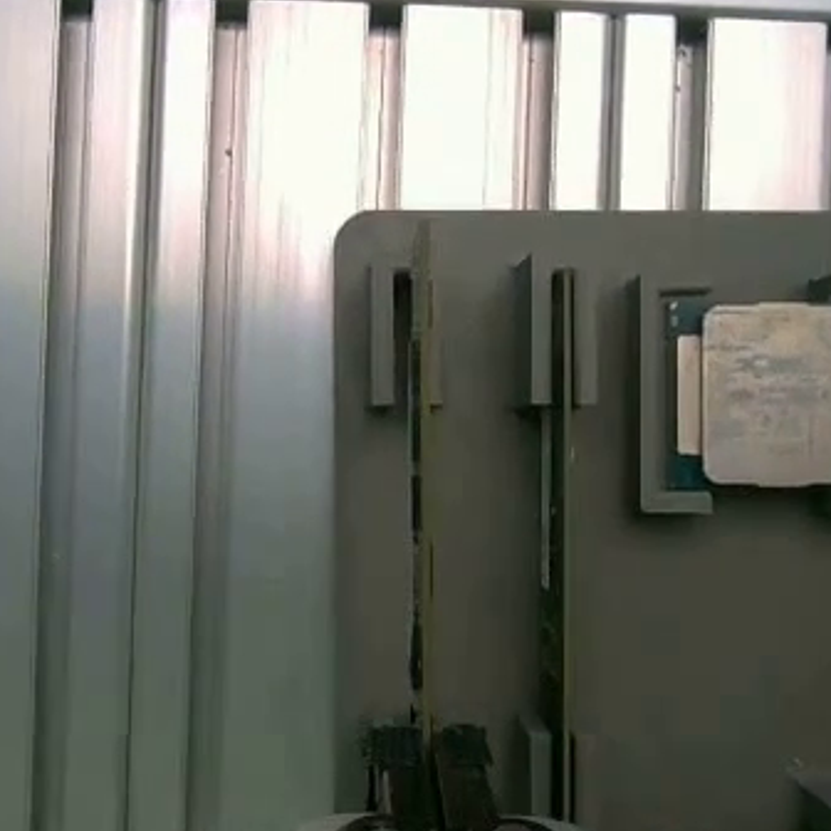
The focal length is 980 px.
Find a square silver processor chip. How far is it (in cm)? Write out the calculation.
Position in the image: (785, 382)
Edge pixels: (779, 305), (779, 485)
Span in pixels = 485 - 305 = 180 px
True span: about 4.3 cm
Depth = focal length * true span / span in pixels = 980 * 4.3 / 180 = 23.4 cm
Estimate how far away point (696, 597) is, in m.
0.243
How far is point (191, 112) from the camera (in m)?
0.252
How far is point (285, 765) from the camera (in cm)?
24.8
